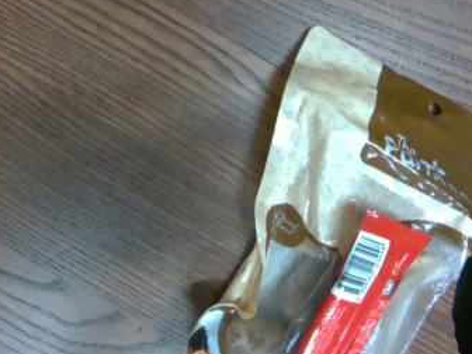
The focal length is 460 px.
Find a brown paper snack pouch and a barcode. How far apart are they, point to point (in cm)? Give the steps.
Brown paper snack pouch: at (381, 149), depth ≈ 21.2 cm
Barcode: at (365, 257), depth ≈ 20.3 cm
Gap in the image plane ≈ 4.9 cm
Depth gap = 21.2 - 20.3 = 0.9 cm
Straight-line distance = sqrt(gap in the image plane^2 + depth gap^2) = sqrt(4.9^2 + 0.9^2) = 5.0 cm
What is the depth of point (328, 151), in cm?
21.4
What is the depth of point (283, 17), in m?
0.242
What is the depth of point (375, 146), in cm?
21.2
